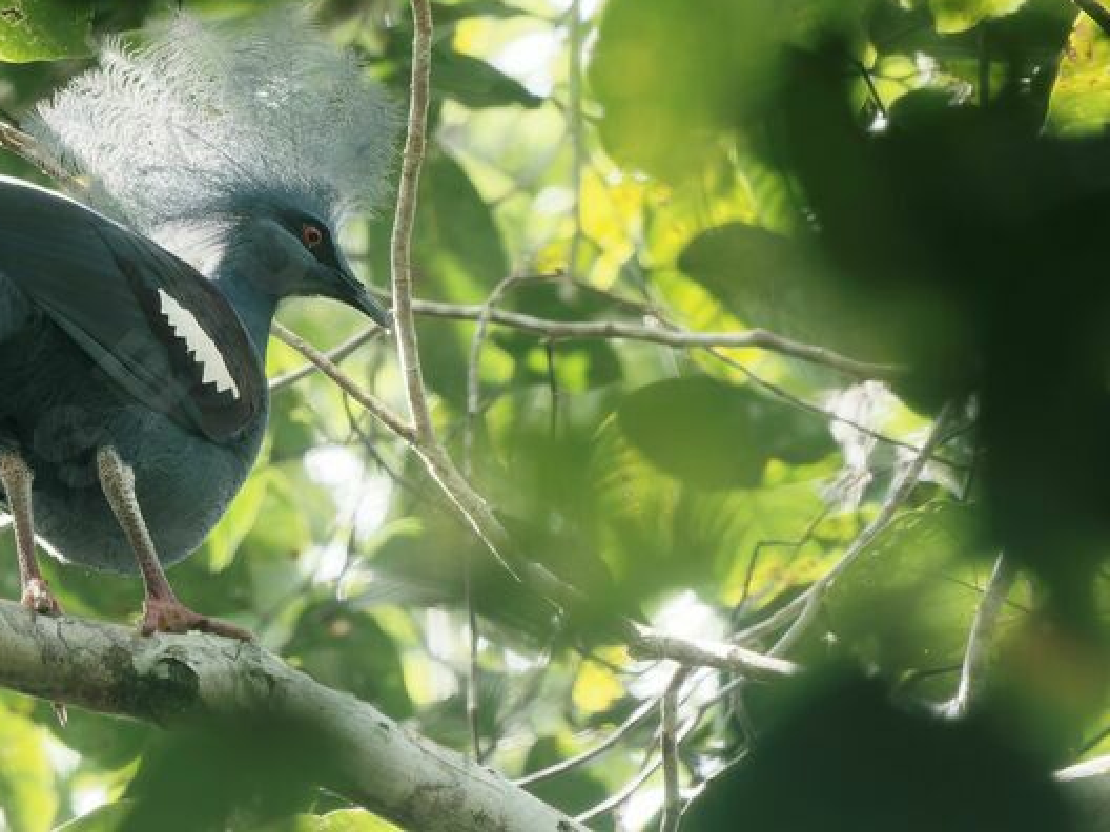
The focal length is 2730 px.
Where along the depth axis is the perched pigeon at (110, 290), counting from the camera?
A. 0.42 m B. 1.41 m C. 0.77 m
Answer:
B. 1.41 m
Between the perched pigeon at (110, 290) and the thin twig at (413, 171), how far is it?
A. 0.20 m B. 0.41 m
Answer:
A. 0.20 m
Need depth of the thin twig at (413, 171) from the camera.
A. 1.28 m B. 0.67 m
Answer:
A. 1.28 m
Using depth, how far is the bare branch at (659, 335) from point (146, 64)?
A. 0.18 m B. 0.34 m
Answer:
B. 0.34 m
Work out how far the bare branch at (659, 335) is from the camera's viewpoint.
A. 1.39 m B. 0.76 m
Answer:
A. 1.39 m
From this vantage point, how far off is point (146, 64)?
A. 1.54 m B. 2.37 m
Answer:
A. 1.54 m
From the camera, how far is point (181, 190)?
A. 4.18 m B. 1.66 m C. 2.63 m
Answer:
B. 1.66 m
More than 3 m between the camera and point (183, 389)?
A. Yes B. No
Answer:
B. No
